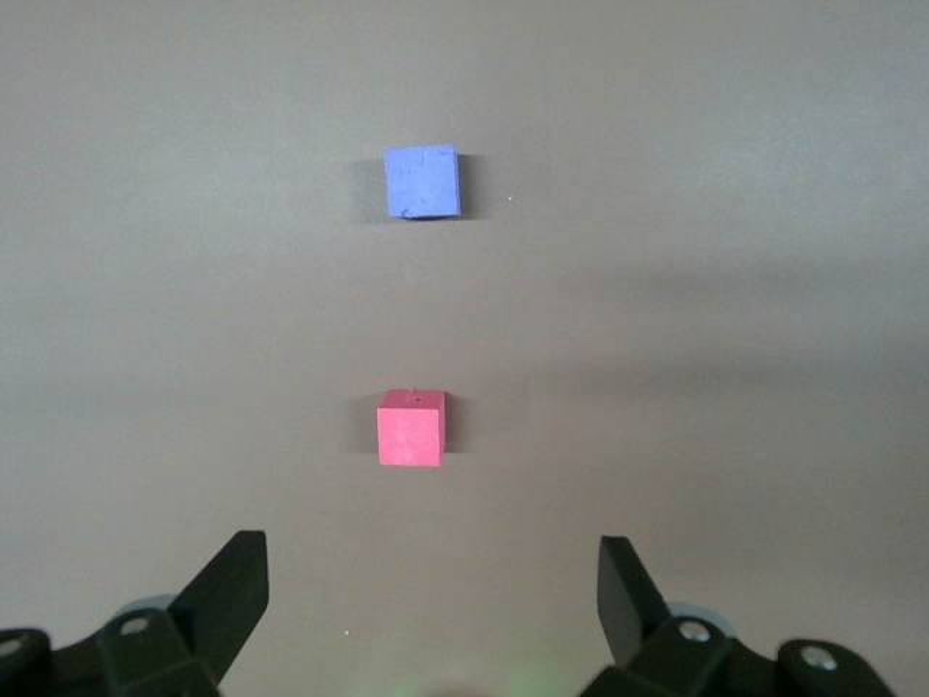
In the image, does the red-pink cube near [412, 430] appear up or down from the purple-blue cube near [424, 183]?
Down
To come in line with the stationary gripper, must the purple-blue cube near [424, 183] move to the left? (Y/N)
N
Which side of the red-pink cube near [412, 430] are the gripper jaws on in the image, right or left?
Right
